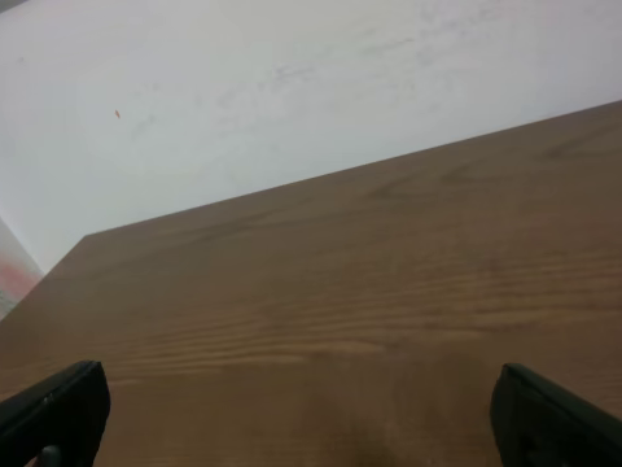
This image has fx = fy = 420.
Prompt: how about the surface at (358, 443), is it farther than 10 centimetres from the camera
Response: yes

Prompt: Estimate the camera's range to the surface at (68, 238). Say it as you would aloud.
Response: seventy-four centimetres

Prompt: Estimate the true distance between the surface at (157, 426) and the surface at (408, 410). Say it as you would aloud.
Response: nineteen centimetres

